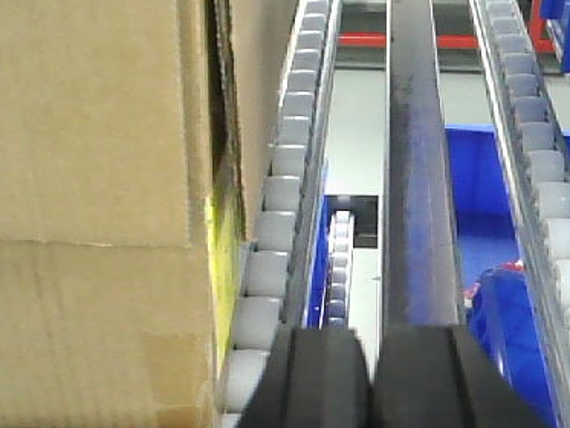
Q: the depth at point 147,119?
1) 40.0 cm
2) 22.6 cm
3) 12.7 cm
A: 2
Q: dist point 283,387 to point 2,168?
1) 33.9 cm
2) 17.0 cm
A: 2
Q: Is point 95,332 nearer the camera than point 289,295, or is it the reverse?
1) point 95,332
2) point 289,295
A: 1
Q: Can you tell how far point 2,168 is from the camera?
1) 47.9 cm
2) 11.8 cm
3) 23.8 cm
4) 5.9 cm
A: 3
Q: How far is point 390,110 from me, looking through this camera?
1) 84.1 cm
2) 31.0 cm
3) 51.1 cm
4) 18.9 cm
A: 3
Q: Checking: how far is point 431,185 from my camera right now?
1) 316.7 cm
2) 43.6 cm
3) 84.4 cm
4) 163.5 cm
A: 2
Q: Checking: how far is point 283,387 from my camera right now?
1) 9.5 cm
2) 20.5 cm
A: 1
